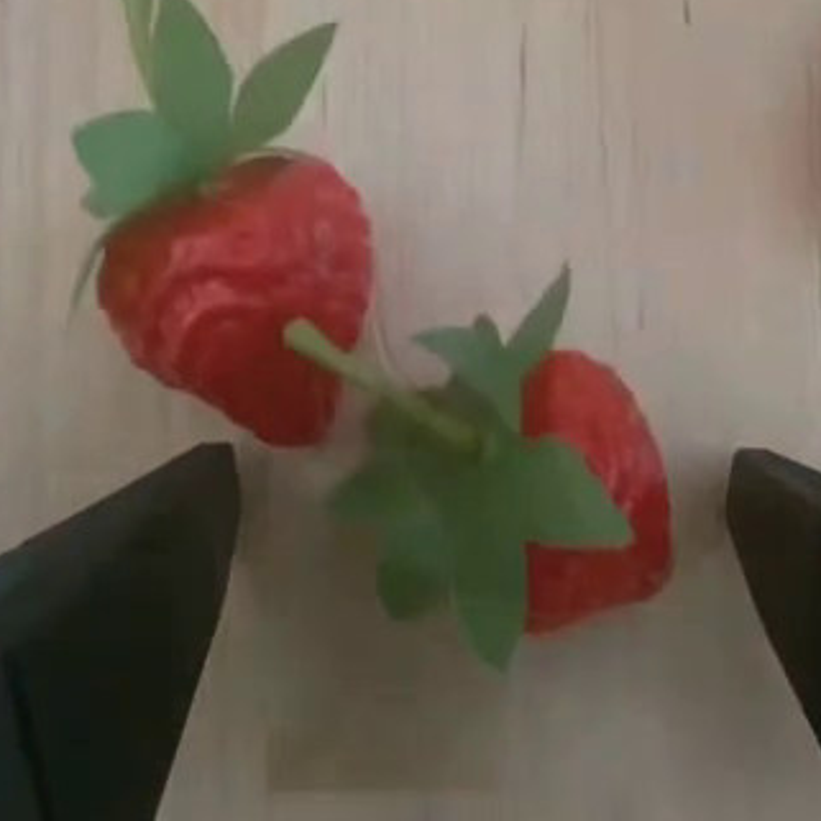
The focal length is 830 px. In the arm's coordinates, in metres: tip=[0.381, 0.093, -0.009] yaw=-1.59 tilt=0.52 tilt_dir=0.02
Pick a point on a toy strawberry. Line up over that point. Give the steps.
Toy strawberry: at (505, 487)
Where the gripper would land: (494, 500)
Offset right in the image ≈ -0.001 m
Offset up in the image ≈ 0.002 m
Image right, in the arm's axes = (cos(yaw), sin(yaw)) = (cos(-1.59), sin(-1.59)) = (-0.019, -1.000)
Image up, in the arm's axes = (-sin(yaw), cos(yaw)) = (1.000, -0.019)
Move = offset right × image right + offset up × image up = -0.001 × (-0.019, -1.000) + 0.002 × (1.000, -0.019) = (0.002, 0.001) m
Target = tip + move = (0.381, 0.093) + (0.002, 0.001) = (0.383, 0.094) m
Distance to move = √(0.002² + 0.001²) = 0.002 m
Already lined up (within 0.02 m)? 0.002 < 0.02, so yes
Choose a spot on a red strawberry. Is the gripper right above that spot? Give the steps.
Red strawberry: at (579, 397)
Where the gripper would land: (494, 500)
Offset right in the image ≈ 0.007 m
Offset up in the image ≈ 0.011 m
Image right, in the arm's axes = (cos(yaw), sin(yaw)) = (cos(-1.59), sin(-1.59)) = (-0.019, -1.000)
Image up, in the arm's axes = (-sin(yaw), cos(yaw)) = (1.000, -0.019)
Move = offset right × image right + offset up × image up = 0.007 × (-0.019, -1.000) + 0.011 × (1.000, -0.019) = (0.011, -0.007) m
Target = tip + move = (0.381, 0.093) + (0.011, -0.007) = (0.392, 0.086) m
Distance to move = √(0.011² + (-0.007)²) = 0.013 m
Lined up (within 0.02 m)? 0.013 < 0.02, so yes
